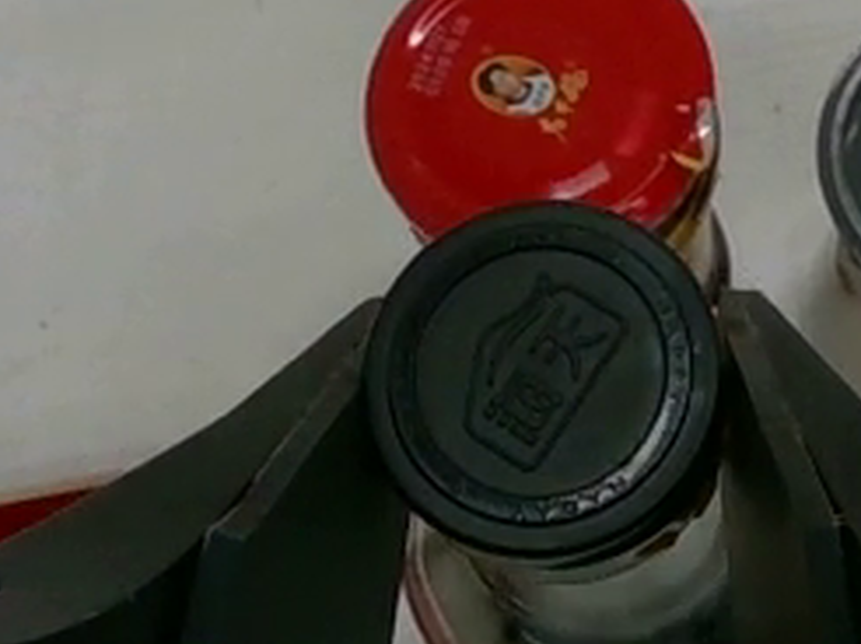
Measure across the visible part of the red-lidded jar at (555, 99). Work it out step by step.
Physical size ≈ 6.6 cm
Edge pixels: (374, 69), (715, 127)
Size in pixels = √((715 - 374)² + (127 - 69)²) = 346 px
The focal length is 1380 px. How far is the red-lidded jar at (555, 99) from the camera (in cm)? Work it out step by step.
Depth = focal length × physical size / size in pixels = 1380 × 6.6 / 346 = 26.3 cm
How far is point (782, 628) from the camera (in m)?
0.09
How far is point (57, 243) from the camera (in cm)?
40.1
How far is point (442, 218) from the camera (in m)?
0.25
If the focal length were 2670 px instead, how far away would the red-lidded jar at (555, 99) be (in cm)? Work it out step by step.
Depth = focal length × physical size / size in pixels = 2670 × 6.6 / 346 = 50.9 cm
